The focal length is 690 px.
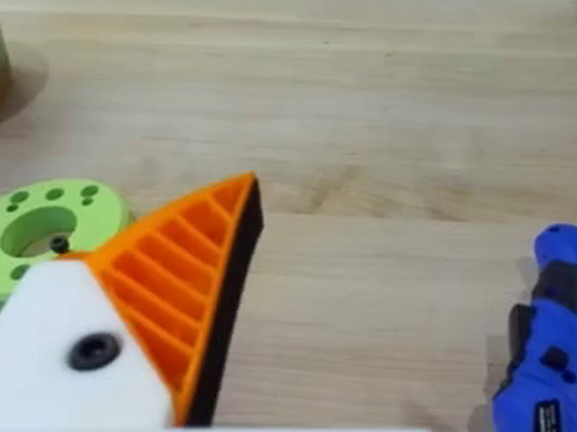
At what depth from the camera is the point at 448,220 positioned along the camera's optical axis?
39.1cm

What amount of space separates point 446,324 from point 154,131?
24.8 cm

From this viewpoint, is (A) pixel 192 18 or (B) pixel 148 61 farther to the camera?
(A) pixel 192 18

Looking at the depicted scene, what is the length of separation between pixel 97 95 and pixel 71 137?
0.048 m

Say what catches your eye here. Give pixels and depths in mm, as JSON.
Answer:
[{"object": "blue screwdriver", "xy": [557, 387], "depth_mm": 263}]

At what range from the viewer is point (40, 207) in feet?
1.359

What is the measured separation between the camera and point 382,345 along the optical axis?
1.110 ft

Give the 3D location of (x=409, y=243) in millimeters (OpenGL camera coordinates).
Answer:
(67, -16, -383)

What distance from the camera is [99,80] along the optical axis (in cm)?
54.2

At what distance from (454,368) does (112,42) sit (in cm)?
39.6

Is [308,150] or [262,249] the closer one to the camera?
[262,249]

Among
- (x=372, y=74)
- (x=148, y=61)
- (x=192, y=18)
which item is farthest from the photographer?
(x=192, y=18)

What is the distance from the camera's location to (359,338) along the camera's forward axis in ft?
1.129

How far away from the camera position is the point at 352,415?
315 mm

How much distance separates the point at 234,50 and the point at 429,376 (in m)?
0.328

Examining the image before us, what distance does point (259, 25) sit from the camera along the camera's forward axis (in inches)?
22.76

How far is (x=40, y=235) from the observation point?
0.423m

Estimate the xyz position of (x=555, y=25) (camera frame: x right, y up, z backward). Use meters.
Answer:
(0.215, 0.155, -0.530)
